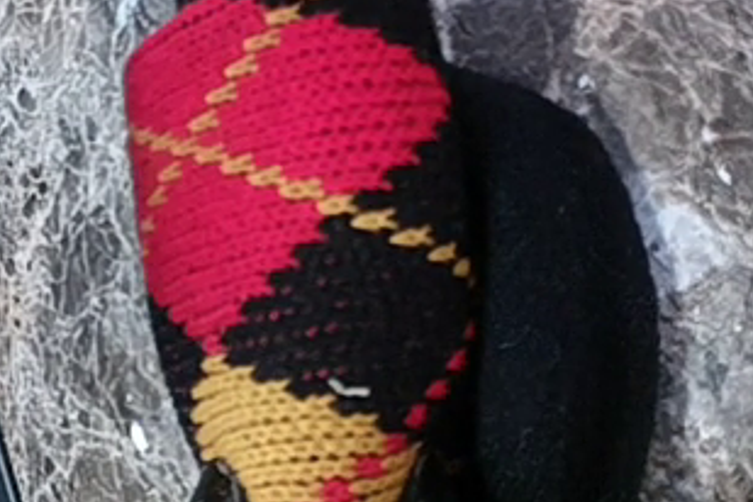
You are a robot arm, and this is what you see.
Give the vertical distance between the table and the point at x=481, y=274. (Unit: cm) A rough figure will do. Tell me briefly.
It's 2 cm up.
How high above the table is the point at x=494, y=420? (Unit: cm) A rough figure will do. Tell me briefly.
It's 2 cm up.
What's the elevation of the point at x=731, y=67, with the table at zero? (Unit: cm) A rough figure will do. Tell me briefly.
It's 0 cm up.
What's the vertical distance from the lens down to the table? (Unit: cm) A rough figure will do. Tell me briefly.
It's 9 cm up.
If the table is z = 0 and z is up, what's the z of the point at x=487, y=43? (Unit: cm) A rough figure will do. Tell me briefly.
It's 0 cm up.
